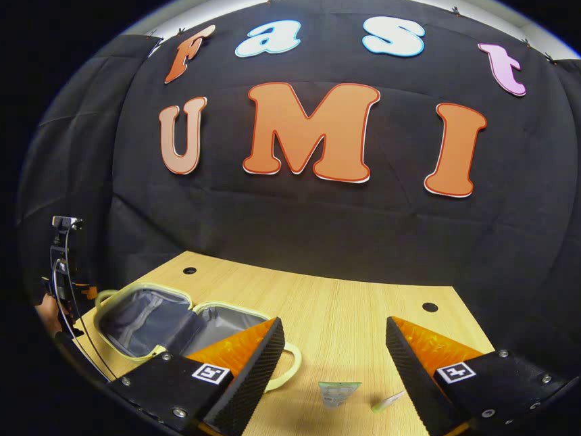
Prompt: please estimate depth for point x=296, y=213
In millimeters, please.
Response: 627mm

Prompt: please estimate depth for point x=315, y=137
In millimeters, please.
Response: 525mm

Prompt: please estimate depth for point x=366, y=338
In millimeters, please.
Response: 425mm

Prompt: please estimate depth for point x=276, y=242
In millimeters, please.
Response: 688mm

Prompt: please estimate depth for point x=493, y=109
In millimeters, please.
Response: 329mm

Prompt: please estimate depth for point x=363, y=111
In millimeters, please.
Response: 464mm

